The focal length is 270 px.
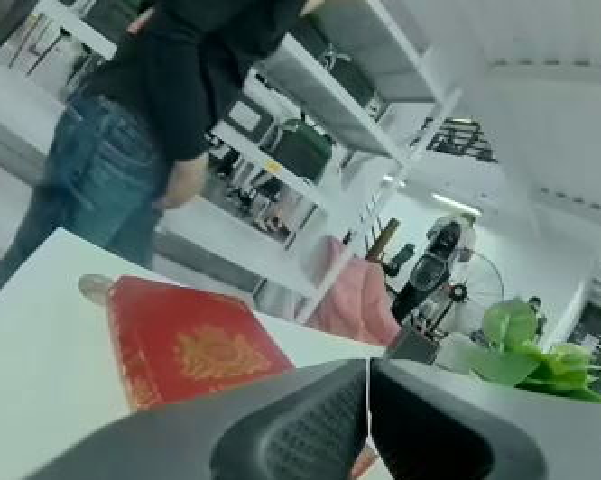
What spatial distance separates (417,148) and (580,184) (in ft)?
8.69

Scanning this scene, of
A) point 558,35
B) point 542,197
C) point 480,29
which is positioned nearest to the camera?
point 558,35

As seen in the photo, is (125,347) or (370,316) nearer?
(125,347)

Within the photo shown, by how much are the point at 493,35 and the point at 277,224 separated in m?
3.57

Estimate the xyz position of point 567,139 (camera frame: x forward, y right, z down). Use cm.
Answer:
(174.3, 253.6, -97.1)

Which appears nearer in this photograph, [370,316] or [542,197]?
[370,316]

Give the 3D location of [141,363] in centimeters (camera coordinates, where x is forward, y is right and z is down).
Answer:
(20.8, -13.1, 9.9)

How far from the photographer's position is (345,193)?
178.5cm

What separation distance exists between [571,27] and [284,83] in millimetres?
1975

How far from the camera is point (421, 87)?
1.30 m

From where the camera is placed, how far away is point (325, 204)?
1334 mm

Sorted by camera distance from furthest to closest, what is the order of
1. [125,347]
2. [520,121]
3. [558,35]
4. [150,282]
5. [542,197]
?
[542,197] > [520,121] > [558,35] > [150,282] > [125,347]

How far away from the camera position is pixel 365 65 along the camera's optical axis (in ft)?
4.88

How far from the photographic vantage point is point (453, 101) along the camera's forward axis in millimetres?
1268

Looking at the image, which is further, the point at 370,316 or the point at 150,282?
the point at 370,316

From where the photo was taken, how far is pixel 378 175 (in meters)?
1.80

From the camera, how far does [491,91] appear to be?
6.452 feet

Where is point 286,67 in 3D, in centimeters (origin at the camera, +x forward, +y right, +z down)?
(117.6, -9.9, -80.9)

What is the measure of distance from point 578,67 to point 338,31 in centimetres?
177.4

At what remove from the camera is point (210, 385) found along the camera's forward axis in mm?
225

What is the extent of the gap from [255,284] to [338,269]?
0.90 metres

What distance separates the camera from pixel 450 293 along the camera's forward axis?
7.306ft

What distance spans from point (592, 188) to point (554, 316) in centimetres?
203.2
